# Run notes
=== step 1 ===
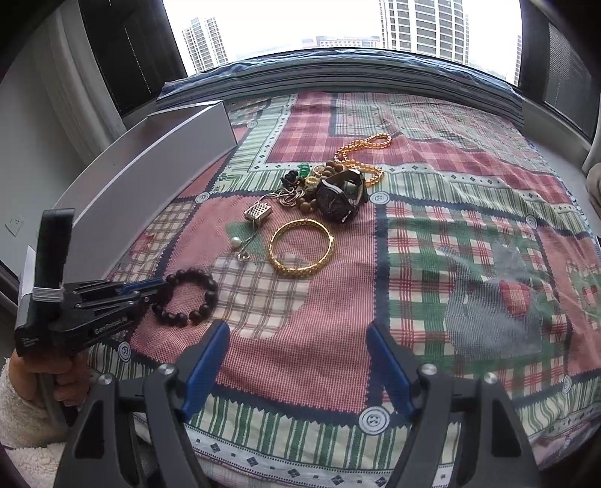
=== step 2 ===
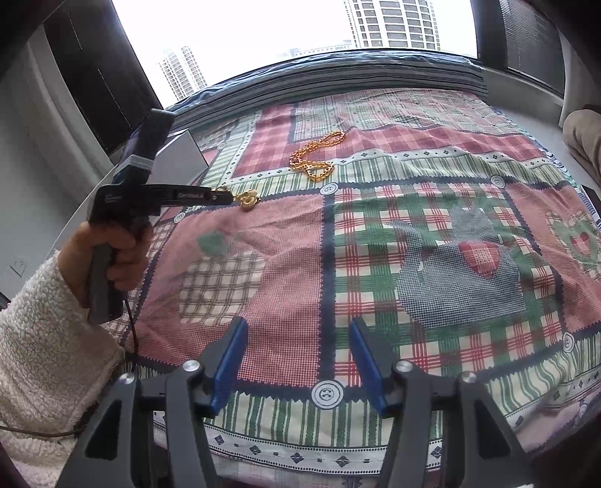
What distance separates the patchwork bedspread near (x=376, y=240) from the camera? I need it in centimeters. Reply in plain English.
From the viewpoint of this photo, the patchwork bedspread near (x=376, y=240) is 21.0 centimetres away.

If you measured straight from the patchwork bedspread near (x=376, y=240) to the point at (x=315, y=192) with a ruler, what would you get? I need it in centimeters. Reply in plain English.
The distance of the patchwork bedspread near (x=376, y=240) from the point at (x=315, y=192) is about 11.5 centimetres.

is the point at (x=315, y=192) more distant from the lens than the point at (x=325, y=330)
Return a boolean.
True

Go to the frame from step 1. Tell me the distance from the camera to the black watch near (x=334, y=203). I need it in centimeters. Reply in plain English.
Along the camera's viewing axis, the black watch near (x=334, y=203) is 23.2 centimetres out.

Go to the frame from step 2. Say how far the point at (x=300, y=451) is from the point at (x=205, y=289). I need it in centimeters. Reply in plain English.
The distance from the point at (x=300, y=451) to the point at (x=205, y=289) is 18.8 centimetres.

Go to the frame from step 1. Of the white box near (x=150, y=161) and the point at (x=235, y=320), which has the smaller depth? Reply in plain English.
Looking at the white box near (x=150, y=161) and the point at (x=235, y=320), the camera sits closer to the point at (x=235, y=320).

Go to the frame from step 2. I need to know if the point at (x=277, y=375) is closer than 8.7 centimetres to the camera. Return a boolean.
False

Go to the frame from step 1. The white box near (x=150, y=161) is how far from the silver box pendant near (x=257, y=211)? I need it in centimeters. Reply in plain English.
In the real scene, the silver box pendant near (x=257, y=211) and the white box near (x=150, y=161) are separated by 18.6 centimetres, point to point.

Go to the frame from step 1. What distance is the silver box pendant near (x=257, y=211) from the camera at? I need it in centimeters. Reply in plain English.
Seen from the camera, the silver box pendant near (x=257, y=211) lies at a depth of 25.8 centimetres.

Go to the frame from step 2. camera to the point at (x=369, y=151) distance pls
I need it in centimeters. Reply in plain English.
The scene depth at the point at (x=369, y=151) is 29.8 centimetres.

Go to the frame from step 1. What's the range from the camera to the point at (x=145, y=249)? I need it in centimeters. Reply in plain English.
The distance from the camera to the point at (x=145, y=249) is 27.6 centimetres.

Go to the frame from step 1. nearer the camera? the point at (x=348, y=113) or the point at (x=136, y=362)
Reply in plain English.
Between the point at (x=348, y=113) and the point at (x=136, y=362), the one that comes first in depth is the point at (x=136, y=362).

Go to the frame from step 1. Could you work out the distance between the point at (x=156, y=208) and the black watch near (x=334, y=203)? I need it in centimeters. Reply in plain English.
In the real scene, the point at (x=156, y=208) and the black watch near (x=334, y=203) are separated by 26.9 centimetres, point to point.

